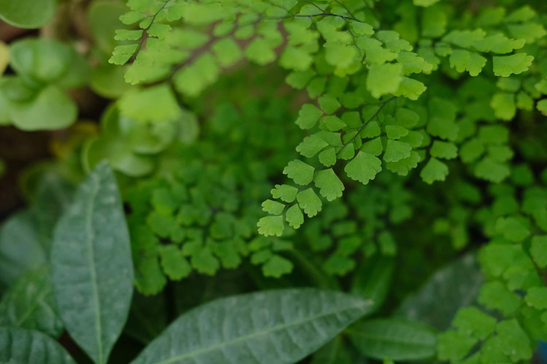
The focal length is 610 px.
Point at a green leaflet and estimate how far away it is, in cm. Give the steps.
Pixel: (393, 339)
Edges: (346, 332), (436, 344)
Size in pixels = sqrt((436 - 346)^2 + (344 - 332)^2) = 91 px
Actual size ≈ 5.7 cm
Depth = focal length * actual size / size in pixels = 610 * 5.7 / 91 = 38.2 cm
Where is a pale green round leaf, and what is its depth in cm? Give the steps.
Pixel: (45, 111)
Edges: (12, 117), (75, 105)
Size in pixels = sqrt((75 - 12)^2 + (117 - 105)^2) = 64 px
Actual size ≈ 4.3 cm
Depth = focal length * actual size / size in pixels = 610 * 4.3 / 64 = 41.0 cm
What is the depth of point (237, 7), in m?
0.311
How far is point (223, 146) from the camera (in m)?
0.442
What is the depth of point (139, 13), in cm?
29.7
